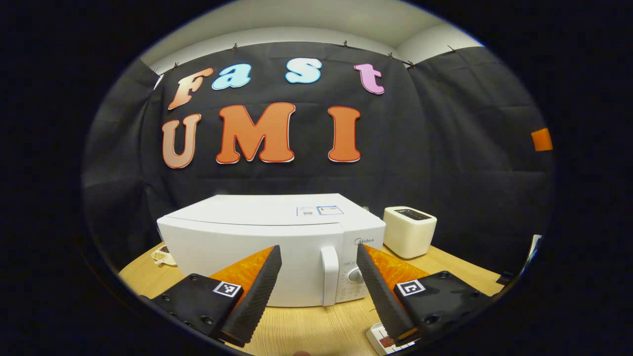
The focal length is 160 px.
The depth at the point at column 362, row 213 is 27 cm.
From the viewpoint of this photo, the point at column 293, row 292 is 22 cm away.
The 3D distance between the point at column 293, row 292 and the point at column 336, row 116 comes to 78 cm.
From the lens, the point at column 240, row 81 is about 61 cm away.
The point at column 375, row 117 lies at roughly 75 cm from the camera.
A straight line from the point at column 240, row 81 to the point at column 375, row 117 would be 77 cm long.
